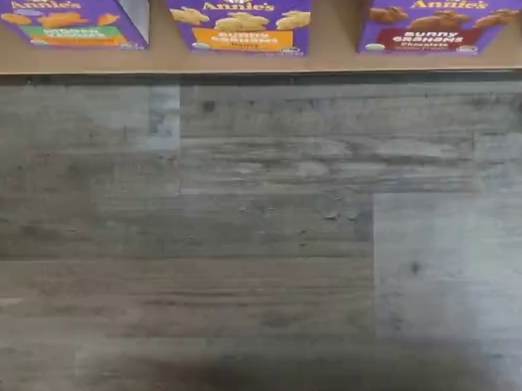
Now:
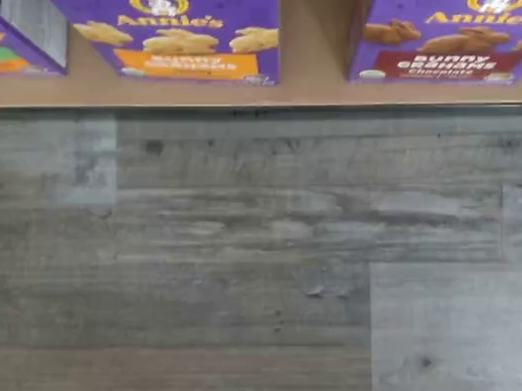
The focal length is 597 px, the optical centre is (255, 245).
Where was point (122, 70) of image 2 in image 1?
[193, 44]
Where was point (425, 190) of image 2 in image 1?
[415, 138]
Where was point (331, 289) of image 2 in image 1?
[343, 213]
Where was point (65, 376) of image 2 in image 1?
[142, 280]
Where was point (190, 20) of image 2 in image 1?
[252, 6]
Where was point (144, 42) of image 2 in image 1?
[216, 22]
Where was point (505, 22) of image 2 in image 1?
[464, 7]
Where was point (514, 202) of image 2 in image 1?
[483, 146]
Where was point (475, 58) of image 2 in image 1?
[448, 33]
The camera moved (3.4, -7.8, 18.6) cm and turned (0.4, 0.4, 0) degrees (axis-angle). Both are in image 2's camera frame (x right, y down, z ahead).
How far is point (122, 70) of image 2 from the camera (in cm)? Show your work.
In image 1: (193, 44)
Lens distortion: small
Corrected for the turn = (193, 44) rotated by (-0.4, -0.4, 0) degrees = (189, 48)
Disparity in x = 189 - 122 = 67 px
Pixels from centre = 189 - 255 = -66 px
Depth = (focal length * move right - pixels from centre * move ahead) / disparity = (597 * 3.4 - (-66) * 18.6) / 67 = (2029.8 - (-1227.6)) / 67 = 3257.4 / 67 = 48.6 cm
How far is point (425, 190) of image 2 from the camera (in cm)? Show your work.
In image 1: (415, 138)
Lens distortion: small
Corrected for the turn = (415, 138) rotated by (-0.4, -0.4, 0) degrees = (410, 142)
Disparity in y = 142 - 190 = -48 px
Pixels from centre = 142 - 245 = -103 px
Depth = (focal length * move down - pixels from centre * move ahead) / disparity = (597 * (-7.8) - (-103) * 18.6) / (-48) = (-4656.6 - (-1915.8)) / (-48) = -2740.8 / (-48) = 57.1 cm
